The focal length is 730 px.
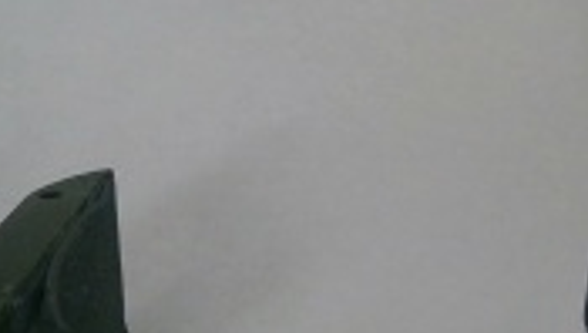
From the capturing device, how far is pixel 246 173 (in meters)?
0.167

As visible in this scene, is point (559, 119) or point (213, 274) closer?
point (213, 274)

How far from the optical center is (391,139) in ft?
0.628

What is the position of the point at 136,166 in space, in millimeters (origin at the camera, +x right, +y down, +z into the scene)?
(-34, 0, 155)

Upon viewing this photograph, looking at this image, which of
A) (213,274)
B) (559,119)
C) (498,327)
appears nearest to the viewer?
(213,274)

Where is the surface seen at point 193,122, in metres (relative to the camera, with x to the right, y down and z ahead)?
(-0.023, -0.010, 0.167)

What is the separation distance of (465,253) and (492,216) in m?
0.016

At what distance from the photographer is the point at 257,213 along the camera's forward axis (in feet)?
0.533

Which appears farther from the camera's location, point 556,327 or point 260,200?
point 556,327

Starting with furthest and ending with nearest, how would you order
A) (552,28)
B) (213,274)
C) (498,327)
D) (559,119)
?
(552,28) > (559,119) > (498,327) > (213,274)

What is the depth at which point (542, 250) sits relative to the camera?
196mm

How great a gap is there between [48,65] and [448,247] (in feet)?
0.340

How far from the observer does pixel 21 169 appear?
144mm

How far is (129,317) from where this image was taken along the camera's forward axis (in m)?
0.139

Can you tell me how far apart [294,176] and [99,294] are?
0.085 m

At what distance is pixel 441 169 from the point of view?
0.637ft

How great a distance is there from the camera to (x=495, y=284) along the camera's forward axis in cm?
18.3

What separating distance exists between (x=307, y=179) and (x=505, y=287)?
0.058 meters

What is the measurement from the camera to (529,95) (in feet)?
0.740

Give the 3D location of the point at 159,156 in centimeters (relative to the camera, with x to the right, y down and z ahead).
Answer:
(-2.9, -0.2, 15.9)

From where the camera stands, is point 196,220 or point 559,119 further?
point 559,119

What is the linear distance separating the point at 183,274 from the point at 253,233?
2.0 cm

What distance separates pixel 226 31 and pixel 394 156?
2.08 inches
